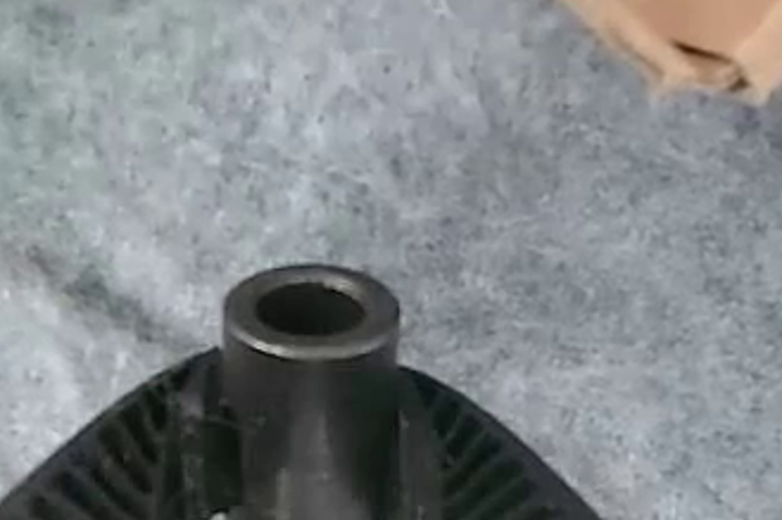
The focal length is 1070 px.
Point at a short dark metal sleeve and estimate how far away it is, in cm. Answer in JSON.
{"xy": [312, 316], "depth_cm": 12.3}
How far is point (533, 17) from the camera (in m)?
0.144
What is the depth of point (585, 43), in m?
0.145
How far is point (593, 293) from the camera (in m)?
0.150
